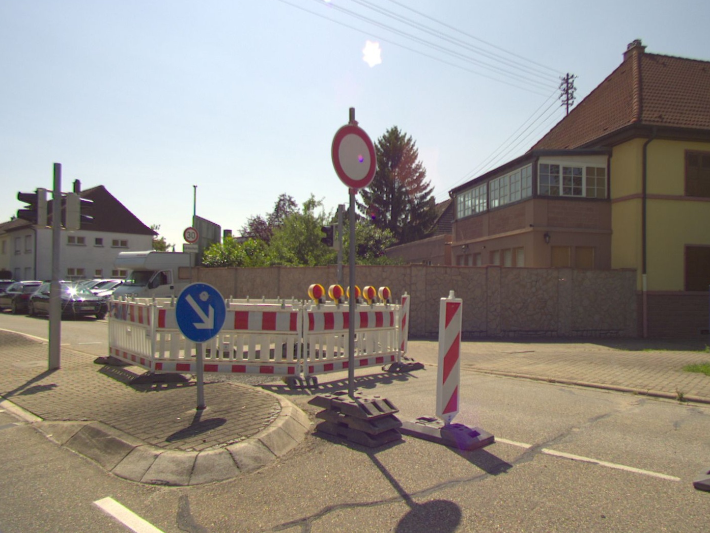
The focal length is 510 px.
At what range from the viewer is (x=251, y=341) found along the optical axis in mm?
7186

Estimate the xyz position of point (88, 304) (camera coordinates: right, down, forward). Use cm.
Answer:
(-1062, 150, 2091)

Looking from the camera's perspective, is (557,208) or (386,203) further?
(386,203)

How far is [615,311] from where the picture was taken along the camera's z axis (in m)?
15.8

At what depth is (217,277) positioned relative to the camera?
60.1ft

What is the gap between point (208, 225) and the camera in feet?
74.2

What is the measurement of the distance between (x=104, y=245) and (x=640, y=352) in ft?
162

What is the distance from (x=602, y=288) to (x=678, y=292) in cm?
276

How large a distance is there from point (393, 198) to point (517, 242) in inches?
1203

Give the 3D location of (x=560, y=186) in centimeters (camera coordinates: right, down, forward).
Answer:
(704, -265, 1703)

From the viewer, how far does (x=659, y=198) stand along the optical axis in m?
16.2

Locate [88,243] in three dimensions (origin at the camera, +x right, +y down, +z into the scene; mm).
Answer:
(-24860, -2073, 48968)

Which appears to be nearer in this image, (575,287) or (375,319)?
(375,319)

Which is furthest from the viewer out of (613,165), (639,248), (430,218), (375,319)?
(430,218)

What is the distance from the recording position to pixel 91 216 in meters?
49.2

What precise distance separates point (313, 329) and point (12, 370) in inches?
198

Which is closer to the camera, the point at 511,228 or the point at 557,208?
the point at 557,208

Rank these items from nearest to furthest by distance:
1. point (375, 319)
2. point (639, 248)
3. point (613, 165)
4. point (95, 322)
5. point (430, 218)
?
point (375, 319)
point (639, 248)
point (613, 165)
point (95, 322)
point (430, 218)

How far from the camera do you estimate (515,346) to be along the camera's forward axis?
12.5 m

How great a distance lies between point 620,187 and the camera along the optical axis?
16.8m

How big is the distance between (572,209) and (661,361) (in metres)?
8.55

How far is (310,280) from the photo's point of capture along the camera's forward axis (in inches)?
596

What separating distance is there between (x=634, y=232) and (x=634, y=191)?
129 cm
